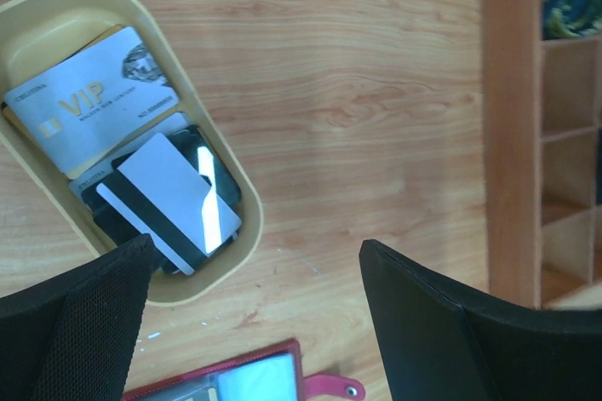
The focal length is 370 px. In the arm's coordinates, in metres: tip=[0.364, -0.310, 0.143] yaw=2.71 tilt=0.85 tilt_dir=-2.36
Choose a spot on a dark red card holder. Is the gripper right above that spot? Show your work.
Dark red card holder: at (320, 384)
Spot straight below the gripper: (198, 212)
Error right in the image ≈ 0.117 m
Error up in the image ≈ -0.163 m
Image right, in the arm's axes = (cos(yaw), sin(yaw)) = (cos(2.71), sin(2.71)) = (-0.908, 0.418)
Image up, in the arm's axes = (-sin(yaw), cos(yaw)) = (-0.418, -0.908)
Move = error right × image right + error up × image up = 0.117 × (-0.908, 0.418) + (-0.163) × (-0.418, -0.908) = (-0.038, 0.197) m
Goal = tip + move = (0.364, -0.310) + (-0.038, 0.197) = (0.326, -0.113) m
Length of the move = √((-0.038)² + 0.197²) = 0.201 m
Lined up (within 0.02 m)? 0.201 ≥ 0.02, so no
